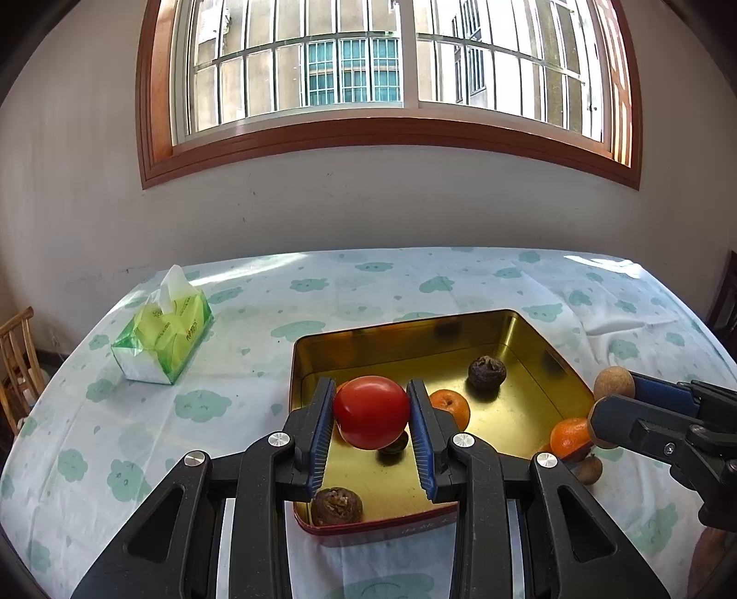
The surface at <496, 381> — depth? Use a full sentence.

The range from the camera to the surface at <496, 381> is 24 cm.

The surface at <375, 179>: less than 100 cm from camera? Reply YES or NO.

YES

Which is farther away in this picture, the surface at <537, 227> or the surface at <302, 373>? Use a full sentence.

Of the surface at <537, 227> and the surface at <302, 373>, the one sitting further away is the surface at <537, 227>.

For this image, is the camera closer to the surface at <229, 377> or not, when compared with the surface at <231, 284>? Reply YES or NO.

YES

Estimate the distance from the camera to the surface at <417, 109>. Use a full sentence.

The image puts the surface at <417, 109> at a depth of 58 cm.

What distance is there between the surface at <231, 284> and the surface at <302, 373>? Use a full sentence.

The distance from the surface at <231, 284> to the surface at <302, 373> is 29 cm.

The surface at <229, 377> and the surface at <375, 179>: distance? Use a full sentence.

The surface at <229, 377> and the surface at <375, 179> are 52 cm apart.

